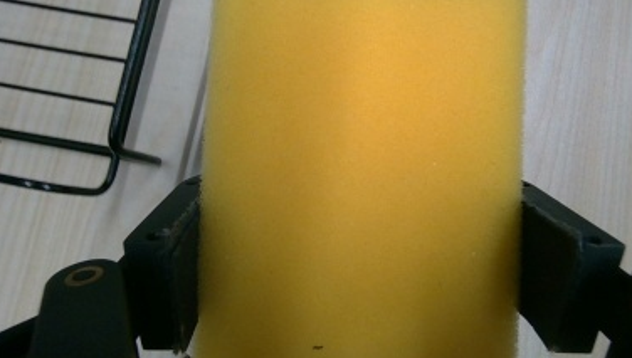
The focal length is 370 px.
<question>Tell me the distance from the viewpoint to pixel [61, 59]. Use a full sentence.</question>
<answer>From the viewpoint of this photo, pixel [61, 59] is 181 millimeters away.</answer>
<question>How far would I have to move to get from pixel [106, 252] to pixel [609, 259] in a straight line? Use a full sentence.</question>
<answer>Pixel [609, 259] lies at a distance from pixel [106, 252] of about 185 millimeters.</answer>
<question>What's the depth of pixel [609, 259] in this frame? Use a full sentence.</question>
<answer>The scene depth at pixel [609, 259] is 65 millimeters.</answer>
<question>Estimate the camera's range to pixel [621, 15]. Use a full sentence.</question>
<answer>The distance from the camera to pixel [621, 15] comes out to 178 millimeters.</answer>
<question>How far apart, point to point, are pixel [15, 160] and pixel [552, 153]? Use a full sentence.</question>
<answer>The real-world distance between pixel [15, 160] and pixel [552, 153] is approximately 258 millimeters.</answer>
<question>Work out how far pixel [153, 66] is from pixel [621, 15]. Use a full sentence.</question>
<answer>The 3D distance between pixel [153, 66] and pixel [621, 15] comes to 234 millimeters.</answer>
